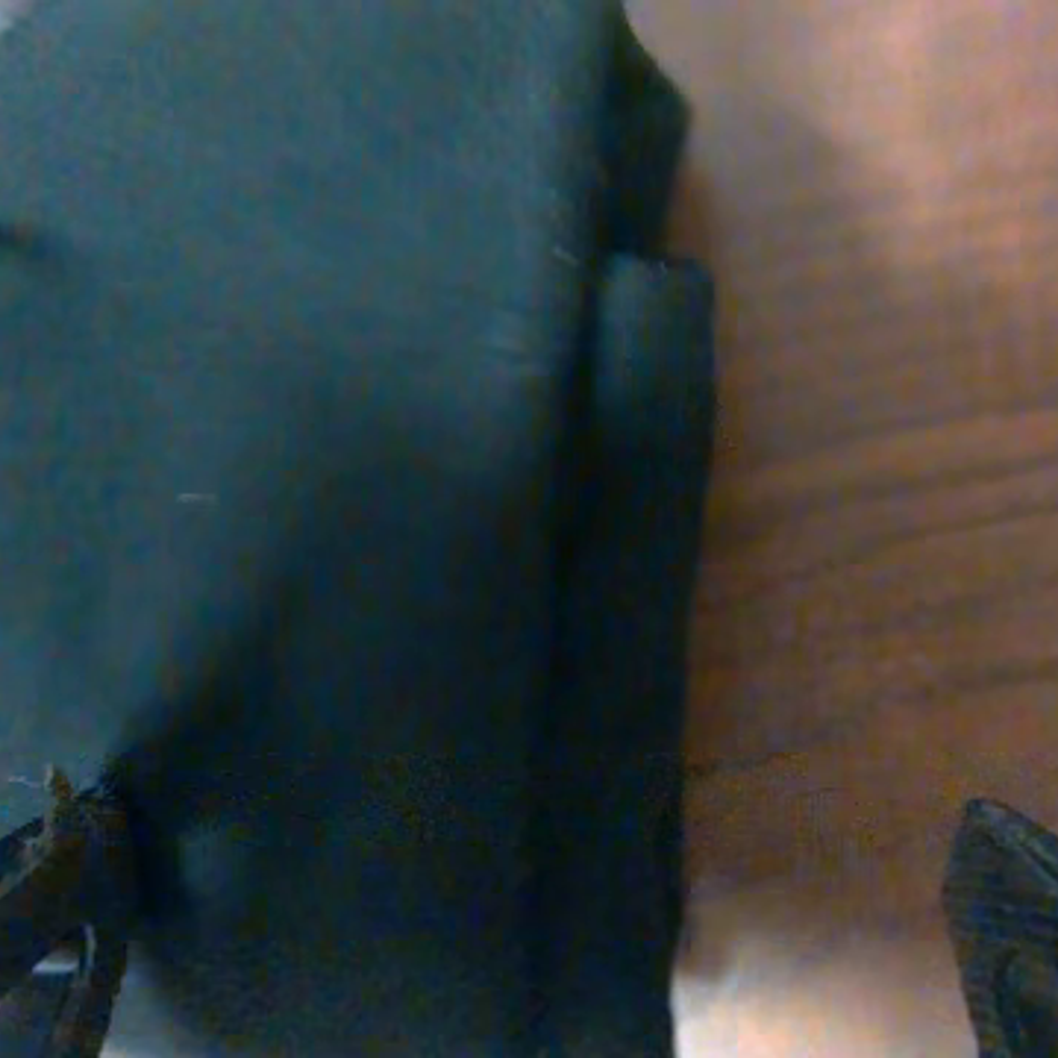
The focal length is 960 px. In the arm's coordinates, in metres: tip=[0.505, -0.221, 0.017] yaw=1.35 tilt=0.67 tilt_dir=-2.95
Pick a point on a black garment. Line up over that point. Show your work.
Black garment: at (324, 351)
Where the gripper would land: (579, 851)
Error right in the image ≈ -0.030 m
Error up in the image ≈ 0.059 m
Image right, in the arm's axes = (cos(yaw), sin(yaw)) = (cos(1.35), sin(1.35)) = (0.219, 0.976)
Image up, in the arm's axes = (-sin(yaw), cos(yaw)) = (-0.976, 0.219)
Move = error right × image right + error up × image up = -0.030 × (0.219, 0.976) + 0.059 × (-0.976, 0.219) = (-0.064, -0.016) m
Goal = tip + move = (0.505, -0.221) + (-0.064, -0.016) = (0.441, -0.237) m
Length of the move = √((-0.064)² + (-0.016)²) = 0.066 m
Lined up before moving (within 0.02 m)? 0.066 ≥ 0.02, so no
